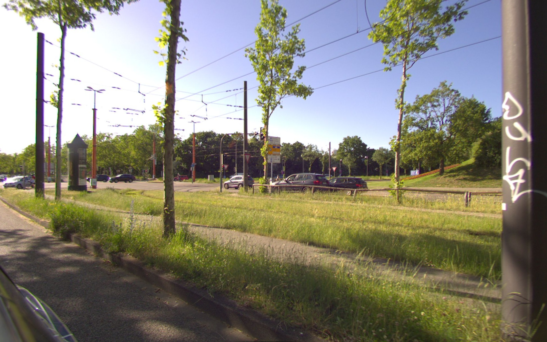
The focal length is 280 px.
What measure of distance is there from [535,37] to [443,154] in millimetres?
37916

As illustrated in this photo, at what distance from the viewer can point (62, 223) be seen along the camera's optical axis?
7731 millimetres

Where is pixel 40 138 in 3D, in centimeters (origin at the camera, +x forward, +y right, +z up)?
(1418, -1141, 153)

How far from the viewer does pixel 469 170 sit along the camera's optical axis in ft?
113

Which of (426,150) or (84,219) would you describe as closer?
(84,219)

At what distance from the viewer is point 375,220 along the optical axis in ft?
27.6

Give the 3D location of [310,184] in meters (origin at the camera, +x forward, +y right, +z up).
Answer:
(19.43, 2.79, -0.97)

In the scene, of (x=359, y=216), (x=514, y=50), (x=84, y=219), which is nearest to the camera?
(x=514, y=50)

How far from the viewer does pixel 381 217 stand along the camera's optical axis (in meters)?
8.98

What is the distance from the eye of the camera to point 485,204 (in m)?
11.3

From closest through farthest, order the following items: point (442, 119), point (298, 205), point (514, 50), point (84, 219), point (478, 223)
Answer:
point (514, 50)
point (478, 223)
point (84, 219)
point (298, 205)
point (442, 119)

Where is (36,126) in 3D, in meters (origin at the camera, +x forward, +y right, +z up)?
(14.09, -11.53, 2.09)

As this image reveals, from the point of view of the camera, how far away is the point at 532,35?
6.32 feet

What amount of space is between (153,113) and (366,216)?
23.0ft

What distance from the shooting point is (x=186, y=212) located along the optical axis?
32.0 ft

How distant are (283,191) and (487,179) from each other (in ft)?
84.4

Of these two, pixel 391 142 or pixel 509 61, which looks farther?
pixel 391 142

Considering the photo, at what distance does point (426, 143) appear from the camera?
108 ft

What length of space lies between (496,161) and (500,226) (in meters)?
32.3

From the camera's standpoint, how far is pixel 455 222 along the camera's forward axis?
7.61m

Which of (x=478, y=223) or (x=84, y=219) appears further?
(x=84, y=219)

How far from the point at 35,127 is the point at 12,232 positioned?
856 centimetres

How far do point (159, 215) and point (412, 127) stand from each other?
37539 mm
